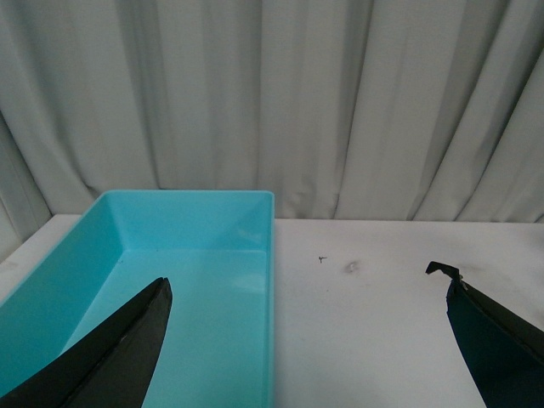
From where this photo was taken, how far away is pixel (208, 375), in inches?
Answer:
13.8 inches.
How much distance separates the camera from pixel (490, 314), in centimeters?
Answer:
Maybe 8.2 centimeters.
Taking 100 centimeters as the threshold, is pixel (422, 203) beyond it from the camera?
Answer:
no
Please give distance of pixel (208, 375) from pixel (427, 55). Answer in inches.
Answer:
I'd say 18.2 inches.
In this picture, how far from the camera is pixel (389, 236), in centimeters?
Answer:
Looks like 56.8 centimeters.
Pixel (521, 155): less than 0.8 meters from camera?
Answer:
yes
